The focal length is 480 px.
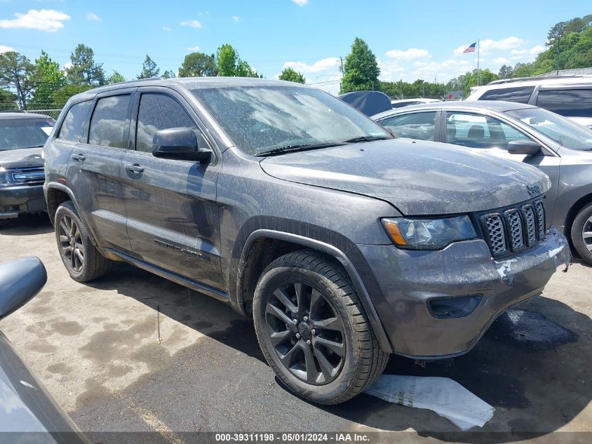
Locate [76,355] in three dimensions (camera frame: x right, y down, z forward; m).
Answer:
(-1.59, 0.97, 3.48)

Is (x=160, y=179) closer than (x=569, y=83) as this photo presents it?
Yes

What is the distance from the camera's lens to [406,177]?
8.29ft

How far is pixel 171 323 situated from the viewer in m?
3.95

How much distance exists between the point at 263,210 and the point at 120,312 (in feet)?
7.13

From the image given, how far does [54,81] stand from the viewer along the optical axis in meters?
71.0

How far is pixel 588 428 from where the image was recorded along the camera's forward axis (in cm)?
247

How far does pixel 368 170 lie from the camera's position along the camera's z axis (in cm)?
262

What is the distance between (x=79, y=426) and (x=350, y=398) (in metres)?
1.50

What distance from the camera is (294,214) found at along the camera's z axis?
258cm

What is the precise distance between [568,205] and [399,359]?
108 inches

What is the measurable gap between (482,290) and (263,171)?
136 centimetres

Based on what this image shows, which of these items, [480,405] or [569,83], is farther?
[569,83]

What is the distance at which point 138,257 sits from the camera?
13.0 ft

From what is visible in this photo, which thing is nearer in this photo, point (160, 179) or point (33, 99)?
point (160, 179)

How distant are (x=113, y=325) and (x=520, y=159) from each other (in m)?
4.26

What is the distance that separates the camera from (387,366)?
3.14 m

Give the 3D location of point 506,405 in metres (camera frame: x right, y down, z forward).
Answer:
(1.17, 1.02, 2.68)

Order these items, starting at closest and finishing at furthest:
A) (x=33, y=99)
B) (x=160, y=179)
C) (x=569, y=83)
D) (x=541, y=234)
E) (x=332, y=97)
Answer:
(x=541, y=234) < (x=160, y=179) < (x=332, y=97) < (x=569, y=83) < (x=33, y=99)

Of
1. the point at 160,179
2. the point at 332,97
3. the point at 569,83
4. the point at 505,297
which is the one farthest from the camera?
the point at 569,83

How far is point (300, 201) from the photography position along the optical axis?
101 inches

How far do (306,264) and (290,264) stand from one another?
4.5 inches

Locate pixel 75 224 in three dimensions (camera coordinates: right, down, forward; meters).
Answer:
(-2.15, 0.02, 4.69)
